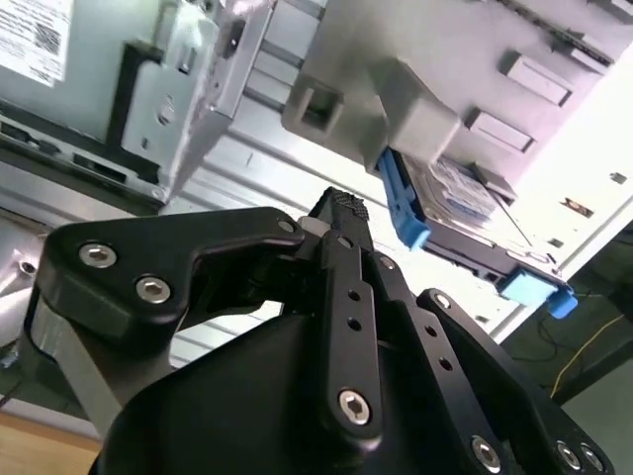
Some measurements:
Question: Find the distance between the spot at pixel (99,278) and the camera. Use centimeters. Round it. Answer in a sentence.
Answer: The camera is separated from the spot at pixel (99,278) by 7 cm.

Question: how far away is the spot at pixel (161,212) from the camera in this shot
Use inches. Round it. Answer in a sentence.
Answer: The range from the camera to the spot at pixel (161,212) is 8 in.

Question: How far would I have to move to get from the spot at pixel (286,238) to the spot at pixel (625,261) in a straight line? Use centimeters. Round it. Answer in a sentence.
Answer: Measured in 3D, the distance from the spot at pixel (286,238) to the spot at pixel (625,261) is 162 cm.

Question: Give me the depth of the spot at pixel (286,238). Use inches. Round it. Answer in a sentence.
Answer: The camera is separated from the spot at pixel (286,238) by 4 in.

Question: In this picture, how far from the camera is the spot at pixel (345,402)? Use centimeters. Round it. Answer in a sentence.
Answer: From where the picture was taken, the spot at pixel (345,402) is about 6 cm away.

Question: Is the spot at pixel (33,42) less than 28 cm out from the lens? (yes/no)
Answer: yes

